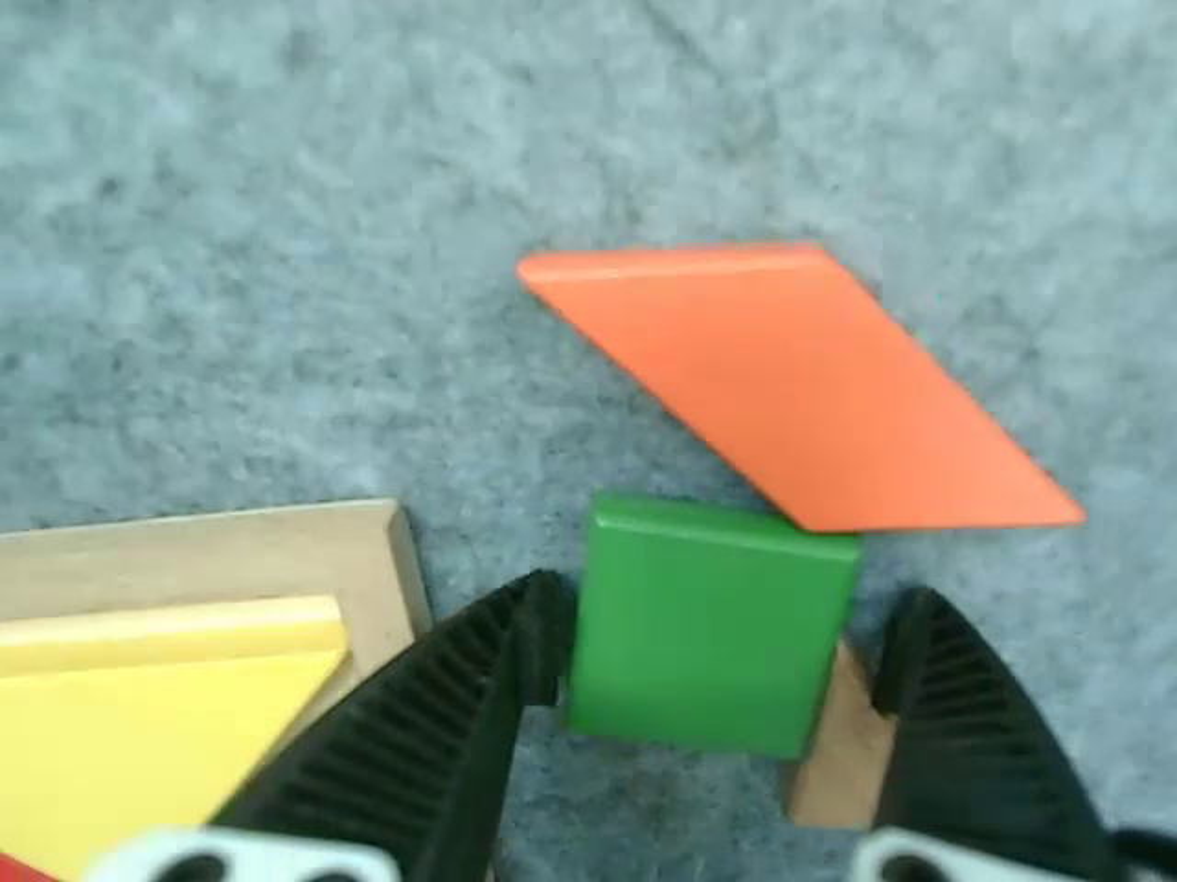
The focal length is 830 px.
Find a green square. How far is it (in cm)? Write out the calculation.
Pixel: (708, 627)
Opposite edges: (578, 609), (836, 647)
Size in the image = sqrt((836 - 578)^2 + (647 - 609)^2) = 261 px
True size: about 3.5 cm
Distance = focal length * true size / size in the image = 830 * 3.5 / 261 = 11.1 cm
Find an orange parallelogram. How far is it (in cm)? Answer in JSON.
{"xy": [800, 386], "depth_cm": 9.7}
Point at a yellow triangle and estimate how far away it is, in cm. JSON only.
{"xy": [149, 726], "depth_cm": 12.1}
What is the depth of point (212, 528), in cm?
11.2
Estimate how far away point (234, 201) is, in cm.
9.9
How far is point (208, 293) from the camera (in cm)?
10.4
